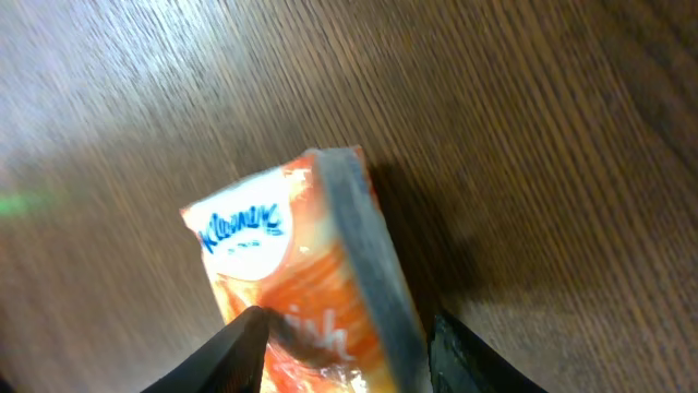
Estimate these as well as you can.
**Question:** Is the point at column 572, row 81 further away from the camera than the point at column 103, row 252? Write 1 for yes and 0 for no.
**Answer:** 0

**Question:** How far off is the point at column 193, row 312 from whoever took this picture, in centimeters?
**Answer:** 14.0 cm.

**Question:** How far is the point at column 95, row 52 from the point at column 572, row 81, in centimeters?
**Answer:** 16.4 cm.

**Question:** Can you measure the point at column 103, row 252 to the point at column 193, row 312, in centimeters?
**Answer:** 5.1 cm.

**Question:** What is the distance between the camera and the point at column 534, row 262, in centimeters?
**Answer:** 9.6 cm.

